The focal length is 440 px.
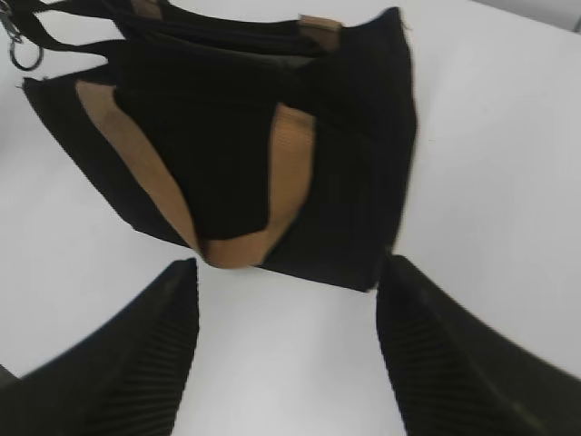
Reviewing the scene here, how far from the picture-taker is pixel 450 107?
43.0 cm

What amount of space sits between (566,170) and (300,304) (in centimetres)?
26.0

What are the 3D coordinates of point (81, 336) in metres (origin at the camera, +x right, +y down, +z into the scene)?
(-0.196, 0.125, 0.416)

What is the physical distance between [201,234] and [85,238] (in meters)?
0.16

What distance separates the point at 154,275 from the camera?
1.392ft

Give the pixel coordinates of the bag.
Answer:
(219, 136)

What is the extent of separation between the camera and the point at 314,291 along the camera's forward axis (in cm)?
39.3

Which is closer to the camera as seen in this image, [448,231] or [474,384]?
[474,384]

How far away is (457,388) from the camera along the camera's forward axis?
2.80 inches

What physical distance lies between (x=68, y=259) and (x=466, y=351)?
1.463ft

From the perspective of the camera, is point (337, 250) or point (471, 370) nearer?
point (471, 370)

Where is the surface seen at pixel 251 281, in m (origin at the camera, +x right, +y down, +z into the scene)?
(-0.038, 0.072, 0.405)

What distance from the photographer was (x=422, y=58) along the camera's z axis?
1.483 ft

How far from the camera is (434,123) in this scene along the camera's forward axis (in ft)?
1.40

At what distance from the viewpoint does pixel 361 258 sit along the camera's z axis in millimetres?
370

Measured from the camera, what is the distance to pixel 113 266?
43.3cm

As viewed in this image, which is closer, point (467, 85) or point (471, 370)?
point (471, 370)

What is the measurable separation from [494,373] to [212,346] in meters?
0.35
